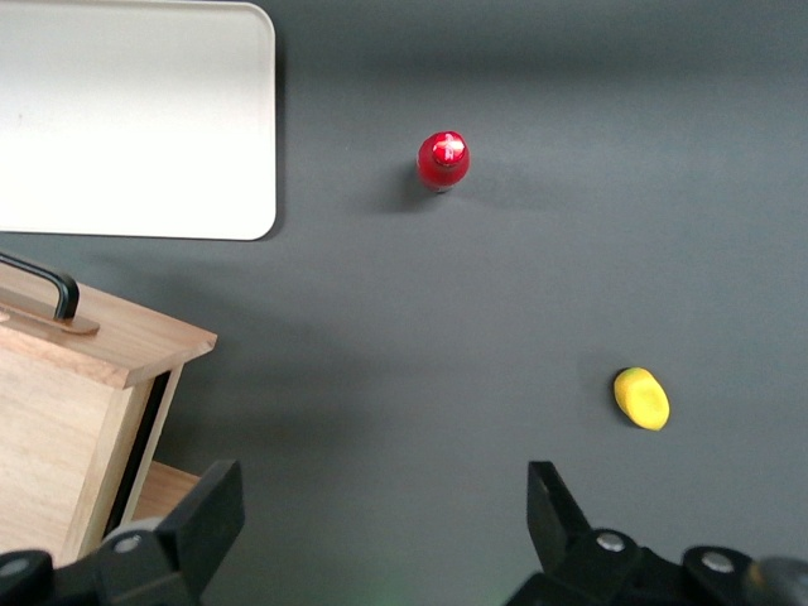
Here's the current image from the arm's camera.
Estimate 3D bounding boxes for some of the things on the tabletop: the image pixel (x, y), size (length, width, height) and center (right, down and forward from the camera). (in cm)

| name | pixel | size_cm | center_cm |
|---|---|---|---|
| red bottle | [442, 159] | [4.6, 3.8, 18.8] | [3.6, -13.8, 50.1] |
| yellow lemon | [638, 394] | [7.4, 5.1, 4.4] | [29.6, 11.9, 61.1] |

